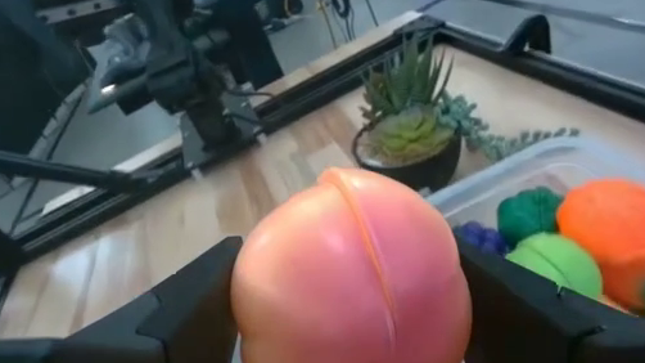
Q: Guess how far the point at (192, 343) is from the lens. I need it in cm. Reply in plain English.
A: The estimated depth of the point at (192, 343) from the camera is 7.0 cm.
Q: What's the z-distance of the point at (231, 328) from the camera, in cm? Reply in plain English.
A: Seen from the camera, the point at (231, 328) lies at a depth of 9.2 cm.
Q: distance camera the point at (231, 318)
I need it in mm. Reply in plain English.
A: From the viewpoint of this photo, the point at (231, 318) is 92 mm away.
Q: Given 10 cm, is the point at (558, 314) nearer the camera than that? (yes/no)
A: Yes.
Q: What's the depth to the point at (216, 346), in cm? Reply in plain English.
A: Relative to the camera, the point at (216, 346) sits at a depth of 8.2 cm.
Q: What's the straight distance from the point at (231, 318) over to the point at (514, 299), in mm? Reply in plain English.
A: Taking depth into account, the point at (231, 318) and the point at (514, 299) are 57 mm apart.
